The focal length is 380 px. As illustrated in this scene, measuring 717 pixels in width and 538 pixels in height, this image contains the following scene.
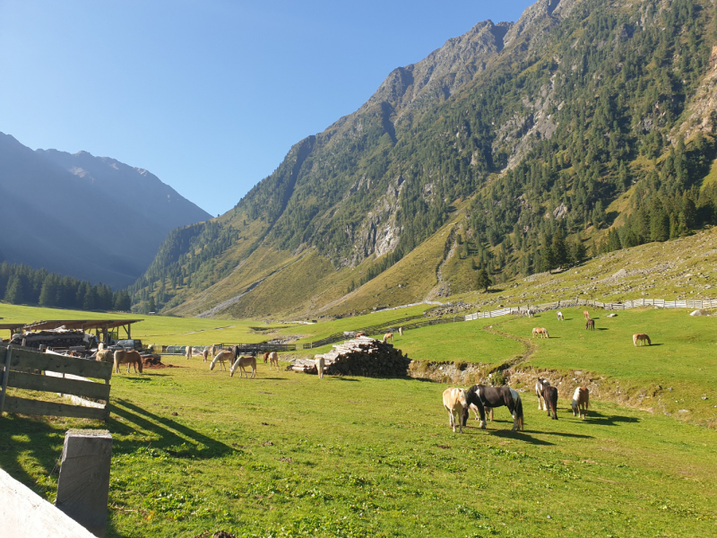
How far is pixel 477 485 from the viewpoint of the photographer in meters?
11.2

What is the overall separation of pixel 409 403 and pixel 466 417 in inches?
282

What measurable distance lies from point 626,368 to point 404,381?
1750cm

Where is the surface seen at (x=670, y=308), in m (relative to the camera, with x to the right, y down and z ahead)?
(37.57, 4.80, 45.91)

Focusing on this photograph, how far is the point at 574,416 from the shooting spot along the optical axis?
915 inches

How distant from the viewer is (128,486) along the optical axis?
26.3ft

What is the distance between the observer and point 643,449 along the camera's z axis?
17172mm

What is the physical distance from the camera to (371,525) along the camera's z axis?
8086 millimetres

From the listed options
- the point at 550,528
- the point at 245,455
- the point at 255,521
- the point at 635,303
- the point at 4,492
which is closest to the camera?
the point at 4,492

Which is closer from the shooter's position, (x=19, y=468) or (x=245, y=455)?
(x=19, y=468)

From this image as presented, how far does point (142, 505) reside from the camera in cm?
744

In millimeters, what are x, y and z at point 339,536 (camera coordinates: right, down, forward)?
(-373, 5178, 7387)

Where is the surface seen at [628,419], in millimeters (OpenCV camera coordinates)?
(16164, 8980, 22828)

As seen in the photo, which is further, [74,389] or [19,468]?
[74,389]

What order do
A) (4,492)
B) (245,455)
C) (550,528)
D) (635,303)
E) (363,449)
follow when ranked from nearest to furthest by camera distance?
(4,492)
(550,528)
(245,455)
(363,449)
(635,303)

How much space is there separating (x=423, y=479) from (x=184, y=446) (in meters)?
7.00

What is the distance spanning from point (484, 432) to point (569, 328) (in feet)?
111

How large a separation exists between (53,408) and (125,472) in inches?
126

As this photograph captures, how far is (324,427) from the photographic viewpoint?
16156mm

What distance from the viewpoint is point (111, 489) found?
7.79 meters

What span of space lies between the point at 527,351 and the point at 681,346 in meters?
12.6

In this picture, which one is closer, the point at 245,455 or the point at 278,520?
the point at 278,520

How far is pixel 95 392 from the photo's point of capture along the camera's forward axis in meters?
11.0
